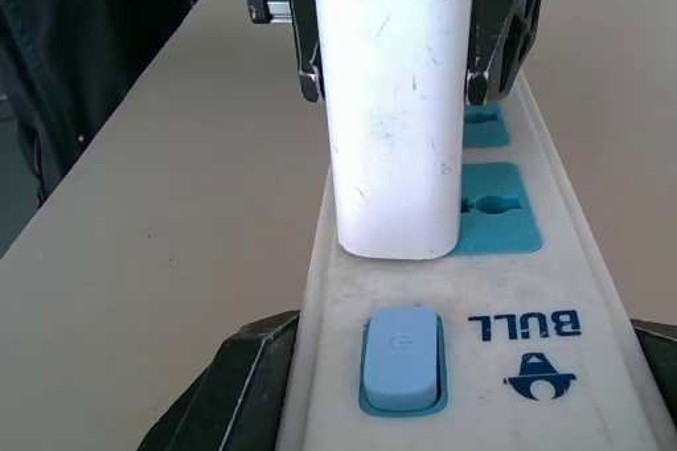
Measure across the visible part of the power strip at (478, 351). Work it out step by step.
Real size ≈ 5.9 cm
Opposite edges: (280, 436), (617, 293)
Size in pixels = √((617 − 280)² + (436 − 293)²) = 366 px
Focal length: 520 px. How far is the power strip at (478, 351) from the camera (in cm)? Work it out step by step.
Depth = focal length × real size ÷ size in pixels = 520 × 5.9 ÷ 366 = 8.4 cm
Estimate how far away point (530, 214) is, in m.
0.10
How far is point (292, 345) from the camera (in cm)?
8.6
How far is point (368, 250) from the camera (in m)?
0.09
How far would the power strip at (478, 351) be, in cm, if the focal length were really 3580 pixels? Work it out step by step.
Depth = focal length × real size ÷ size in pixels = 3580 × 5.9 ÷ 366 = 57.7 cm
